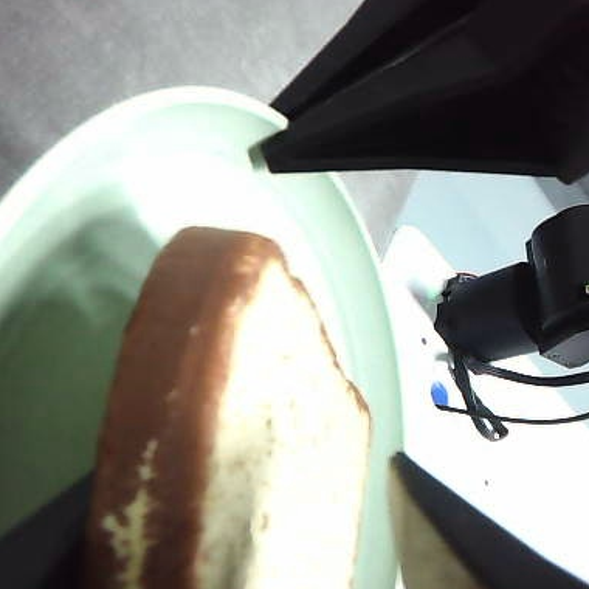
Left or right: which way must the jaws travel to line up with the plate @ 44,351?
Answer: left
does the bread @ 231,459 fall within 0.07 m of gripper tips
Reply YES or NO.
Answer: YES
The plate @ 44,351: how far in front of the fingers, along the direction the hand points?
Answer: 1.9 cm
